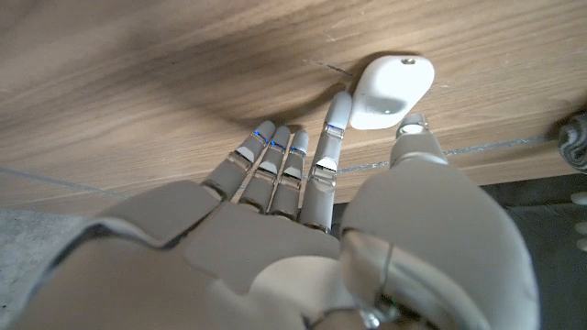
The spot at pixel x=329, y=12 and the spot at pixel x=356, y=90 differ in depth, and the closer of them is the spot at pixel x=329, y=12.
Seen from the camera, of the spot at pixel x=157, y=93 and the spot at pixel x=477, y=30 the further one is the spot at pixel x=157, y=93.
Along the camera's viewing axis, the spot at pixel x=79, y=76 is 12.6 cm out.
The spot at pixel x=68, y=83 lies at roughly 13.0 cm from the camera.
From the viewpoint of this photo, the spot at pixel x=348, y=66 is 13.3 cm away.
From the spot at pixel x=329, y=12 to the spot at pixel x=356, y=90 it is 4.7 cm.
